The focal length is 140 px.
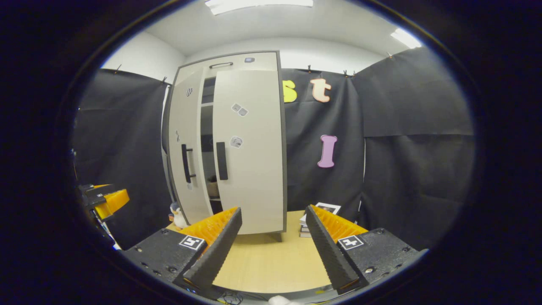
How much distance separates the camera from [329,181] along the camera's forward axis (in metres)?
1.04

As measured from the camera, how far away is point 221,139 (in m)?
0.45

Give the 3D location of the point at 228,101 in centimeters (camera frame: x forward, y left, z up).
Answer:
(44.6, 15.9, 22.4)

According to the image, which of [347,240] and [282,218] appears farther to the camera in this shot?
[282,218]

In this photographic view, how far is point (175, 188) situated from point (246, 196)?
0.34 m

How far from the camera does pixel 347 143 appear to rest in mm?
1011

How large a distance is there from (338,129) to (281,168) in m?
0.80

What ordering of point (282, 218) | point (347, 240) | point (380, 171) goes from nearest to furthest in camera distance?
point (347, 240)
point (282, 218)
point (380, 171)

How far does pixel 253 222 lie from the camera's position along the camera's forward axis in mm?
520

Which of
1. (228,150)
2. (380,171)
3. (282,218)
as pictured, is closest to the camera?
(228,150)

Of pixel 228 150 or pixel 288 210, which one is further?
pixel 288 210

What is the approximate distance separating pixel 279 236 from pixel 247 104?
29.89 inches

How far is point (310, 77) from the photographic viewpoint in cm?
106.9

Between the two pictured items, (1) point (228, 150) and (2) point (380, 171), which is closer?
(1) point (228, 150)

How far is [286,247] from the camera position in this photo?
1.744 feet

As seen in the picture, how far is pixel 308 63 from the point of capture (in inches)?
42.37

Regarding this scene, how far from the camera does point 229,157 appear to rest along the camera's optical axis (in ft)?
1.52

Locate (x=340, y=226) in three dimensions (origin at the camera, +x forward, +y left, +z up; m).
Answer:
(0.089, -0.059, -0.069)

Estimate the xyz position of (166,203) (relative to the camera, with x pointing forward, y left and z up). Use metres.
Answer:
(0.939, 1.025, -0.530)

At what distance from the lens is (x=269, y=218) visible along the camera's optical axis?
1.723ft

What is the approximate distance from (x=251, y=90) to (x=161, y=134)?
3.606 ft

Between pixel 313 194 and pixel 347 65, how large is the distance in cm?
164.7

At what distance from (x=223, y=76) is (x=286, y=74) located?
851mm
